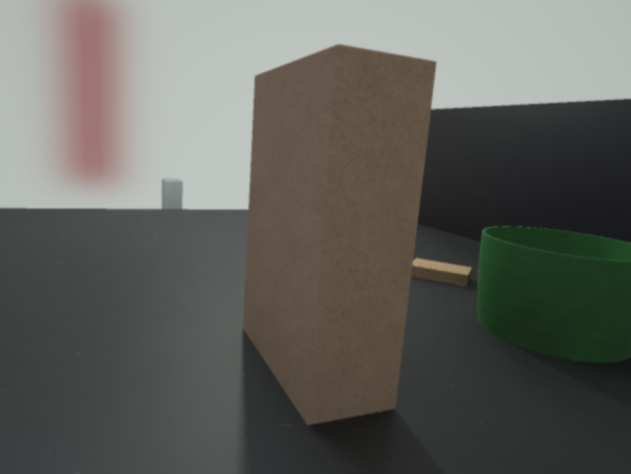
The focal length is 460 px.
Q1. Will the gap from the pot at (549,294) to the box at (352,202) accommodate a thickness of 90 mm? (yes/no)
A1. Yes

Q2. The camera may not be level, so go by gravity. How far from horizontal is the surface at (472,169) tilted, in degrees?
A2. 90

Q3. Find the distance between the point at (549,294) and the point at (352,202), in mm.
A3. 263

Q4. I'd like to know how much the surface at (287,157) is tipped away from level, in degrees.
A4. 90

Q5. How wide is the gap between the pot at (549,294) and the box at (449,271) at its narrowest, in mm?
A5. 74

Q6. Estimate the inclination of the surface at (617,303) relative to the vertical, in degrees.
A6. 4

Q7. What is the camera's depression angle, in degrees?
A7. 11

